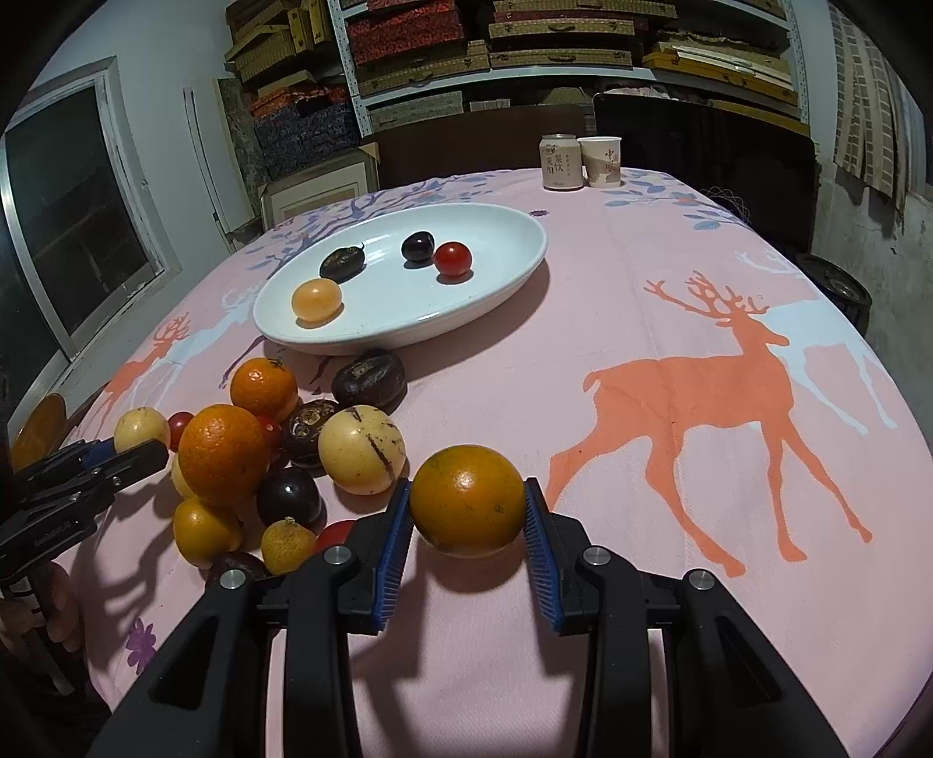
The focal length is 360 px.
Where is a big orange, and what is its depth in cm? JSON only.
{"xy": [467, 493], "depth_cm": 10.2}
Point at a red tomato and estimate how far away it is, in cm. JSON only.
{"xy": [452, 259], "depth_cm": 26.6}
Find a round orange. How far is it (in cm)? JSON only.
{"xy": [221, 448], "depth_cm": 12.2}
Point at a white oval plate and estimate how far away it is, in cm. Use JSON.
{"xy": [393, 306], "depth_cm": 26.9}
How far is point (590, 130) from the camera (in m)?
1.003
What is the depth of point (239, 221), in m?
1.308
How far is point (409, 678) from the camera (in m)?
0.097
